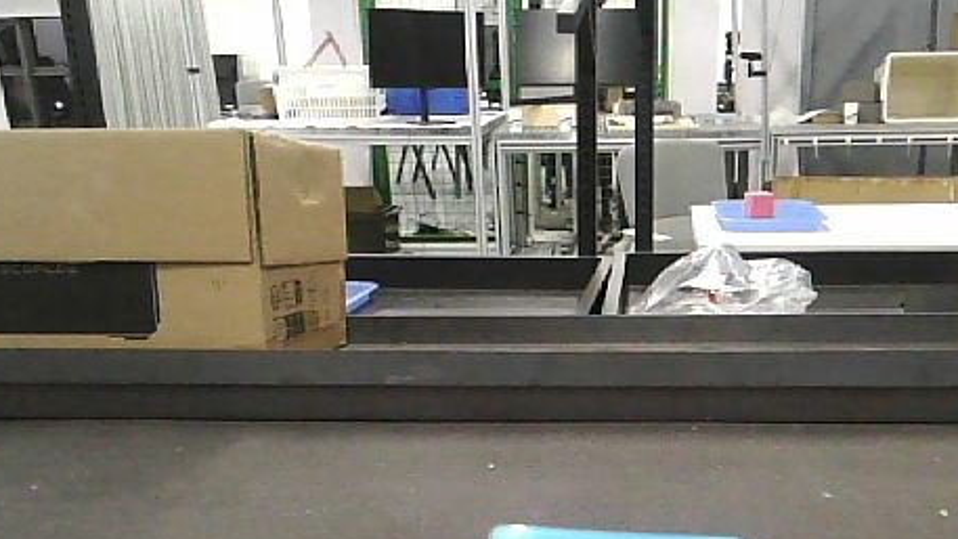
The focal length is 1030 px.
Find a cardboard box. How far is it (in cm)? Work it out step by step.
Location: (101, 238)
Opposite edges: (141, 131), (141, 345)
Apparent size = 345 − 131 = 214 px
Real size ≈ 20.9 cm
Distance = focal length × real size ÷ apparent size = 1030 × 20.9 ÷ 214 = 100.6 cm
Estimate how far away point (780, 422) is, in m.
1.016
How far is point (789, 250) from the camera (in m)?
1.983
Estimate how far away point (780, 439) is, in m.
0.975
